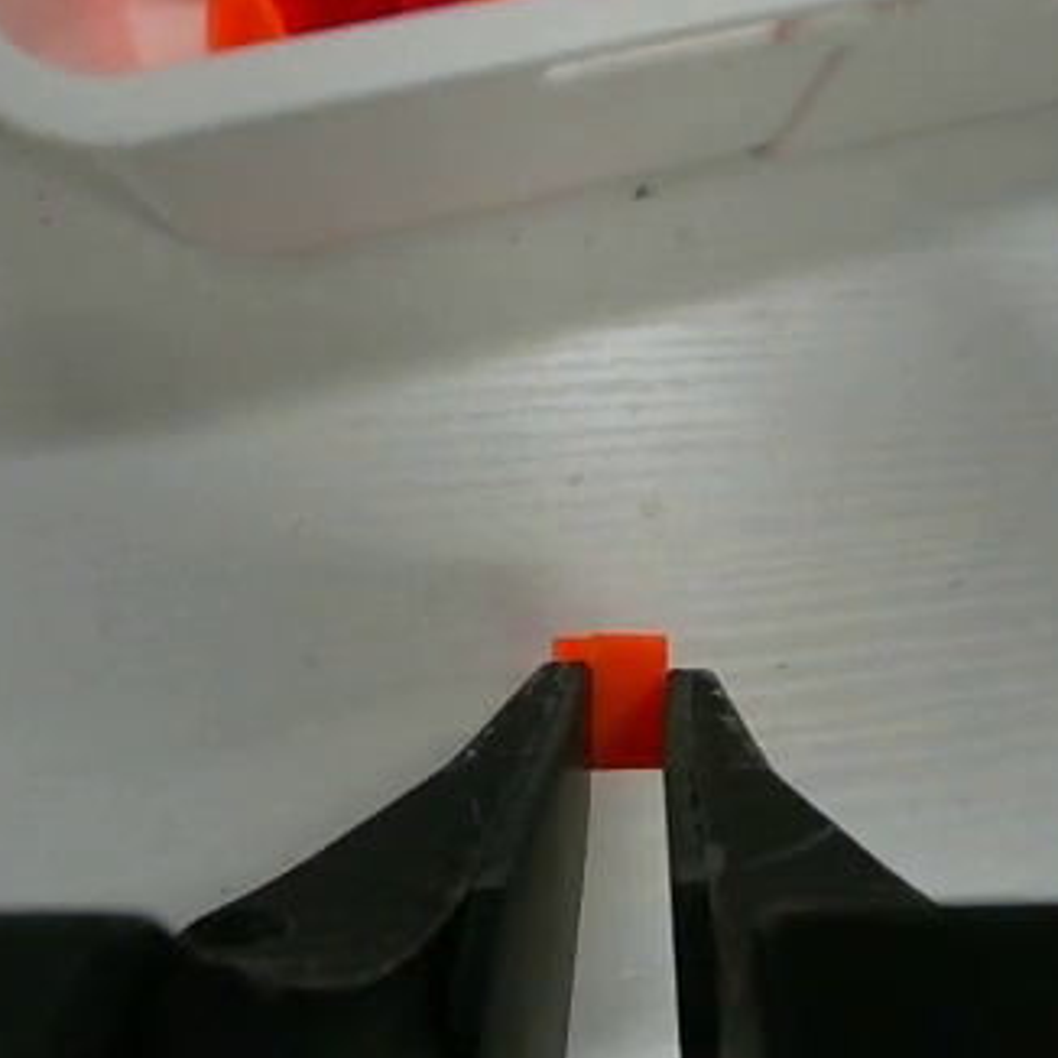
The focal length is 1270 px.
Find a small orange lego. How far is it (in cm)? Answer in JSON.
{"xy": [611, 683], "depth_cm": 14.9}
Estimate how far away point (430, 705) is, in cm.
17.2
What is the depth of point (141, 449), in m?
0.167
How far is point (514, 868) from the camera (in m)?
0.087
